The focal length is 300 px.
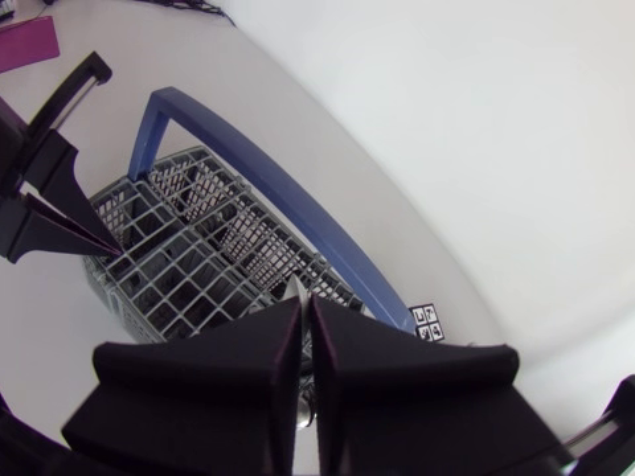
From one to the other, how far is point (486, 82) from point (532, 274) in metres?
0.44

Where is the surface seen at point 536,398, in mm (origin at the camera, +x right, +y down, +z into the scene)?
(693, 520, 662)

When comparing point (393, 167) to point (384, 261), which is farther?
point (393, 167)

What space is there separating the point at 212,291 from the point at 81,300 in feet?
0.56

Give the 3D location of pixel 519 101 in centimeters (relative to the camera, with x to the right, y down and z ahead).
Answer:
(40.6, -26.7, 45.6)

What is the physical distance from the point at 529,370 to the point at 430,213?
57.2cm

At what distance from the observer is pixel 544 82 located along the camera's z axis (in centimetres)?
40.5

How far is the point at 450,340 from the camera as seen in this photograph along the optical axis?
1.678ft

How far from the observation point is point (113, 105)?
35.7 centimetres

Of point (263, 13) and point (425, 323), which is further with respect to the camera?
point (263, 13)

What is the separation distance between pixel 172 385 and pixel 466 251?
28.78 inches

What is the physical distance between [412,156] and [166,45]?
2.032 feet

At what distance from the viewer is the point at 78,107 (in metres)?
0.32

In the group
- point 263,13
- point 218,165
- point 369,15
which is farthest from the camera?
point 263,13

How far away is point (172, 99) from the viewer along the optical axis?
0.15 metres

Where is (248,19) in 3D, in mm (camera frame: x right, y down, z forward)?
(-206, -654, 710)

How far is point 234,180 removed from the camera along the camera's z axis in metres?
0.26

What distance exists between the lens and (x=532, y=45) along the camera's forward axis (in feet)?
1.25

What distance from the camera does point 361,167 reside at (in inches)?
25.40

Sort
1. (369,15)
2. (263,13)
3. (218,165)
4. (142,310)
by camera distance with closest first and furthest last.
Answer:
(142,310) < (218,165) < (369,15) < (263,13)

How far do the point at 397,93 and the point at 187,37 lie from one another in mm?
524

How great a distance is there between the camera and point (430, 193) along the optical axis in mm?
659
